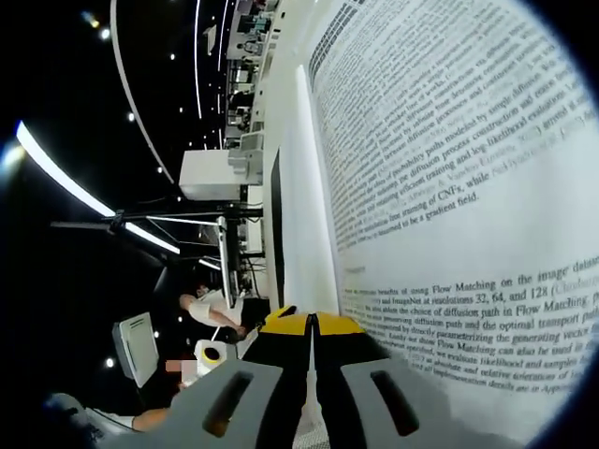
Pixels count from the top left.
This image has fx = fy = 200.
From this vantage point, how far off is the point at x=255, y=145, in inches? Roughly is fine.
Around 119 inches.

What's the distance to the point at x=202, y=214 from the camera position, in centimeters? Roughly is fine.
52 centimeters.

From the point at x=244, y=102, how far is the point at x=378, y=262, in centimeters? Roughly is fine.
It's about 503 centimeters.

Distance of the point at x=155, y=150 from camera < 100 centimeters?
No.

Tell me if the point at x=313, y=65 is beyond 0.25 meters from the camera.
No.

